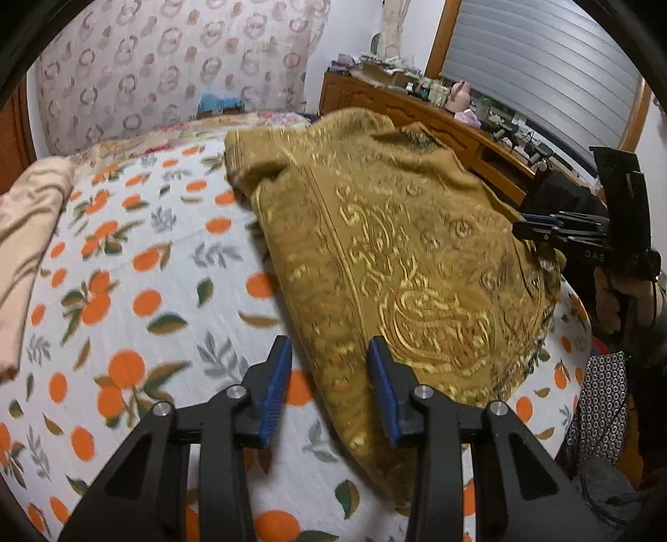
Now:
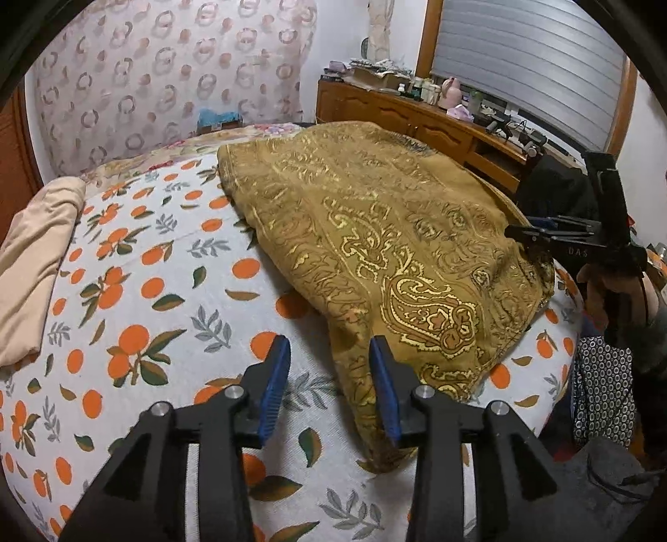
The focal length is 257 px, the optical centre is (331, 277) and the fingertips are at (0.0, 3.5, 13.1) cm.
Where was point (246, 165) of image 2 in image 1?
[256, 155]
